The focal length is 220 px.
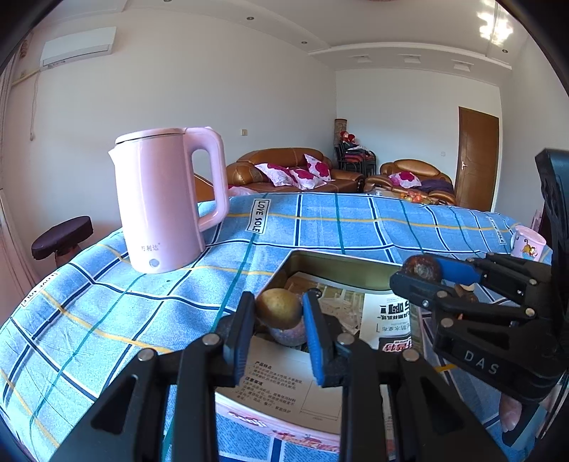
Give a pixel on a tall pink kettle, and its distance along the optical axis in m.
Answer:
[167,199], 0.284 m

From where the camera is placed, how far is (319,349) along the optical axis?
74mm

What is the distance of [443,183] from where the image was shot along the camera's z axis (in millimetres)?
2636

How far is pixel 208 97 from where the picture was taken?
2.008 m

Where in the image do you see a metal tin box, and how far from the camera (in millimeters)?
(338, 261), 257 millimeters

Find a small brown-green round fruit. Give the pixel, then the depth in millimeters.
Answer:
[278, 307], 115 millimeters

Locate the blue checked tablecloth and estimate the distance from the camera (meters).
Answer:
(338,220), 0.409 meters

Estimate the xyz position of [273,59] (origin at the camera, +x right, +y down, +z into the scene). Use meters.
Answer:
(-0.073, -2.771, 2.412)

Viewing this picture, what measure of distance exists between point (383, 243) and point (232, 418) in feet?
1.130

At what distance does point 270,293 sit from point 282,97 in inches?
138.65

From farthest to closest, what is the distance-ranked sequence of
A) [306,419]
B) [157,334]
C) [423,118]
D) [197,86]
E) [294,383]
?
[423,118], [197,86], [157,334], [294,383], [306,419]

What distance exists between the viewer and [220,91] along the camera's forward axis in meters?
2.077

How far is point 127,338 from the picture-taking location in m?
0.174

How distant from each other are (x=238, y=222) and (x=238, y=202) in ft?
0.185

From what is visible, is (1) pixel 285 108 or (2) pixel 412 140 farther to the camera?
(2) pixel 412 140

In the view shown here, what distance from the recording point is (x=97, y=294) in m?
0.227

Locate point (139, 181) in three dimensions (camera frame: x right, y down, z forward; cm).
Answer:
(-19.7, -8.8, 25.6)

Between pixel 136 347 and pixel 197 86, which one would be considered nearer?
pixel 136 347

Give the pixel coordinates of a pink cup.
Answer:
(527,243)

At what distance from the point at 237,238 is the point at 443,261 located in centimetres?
32.1

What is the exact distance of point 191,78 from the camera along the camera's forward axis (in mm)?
1756

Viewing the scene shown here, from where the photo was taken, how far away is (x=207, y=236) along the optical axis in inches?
15.99
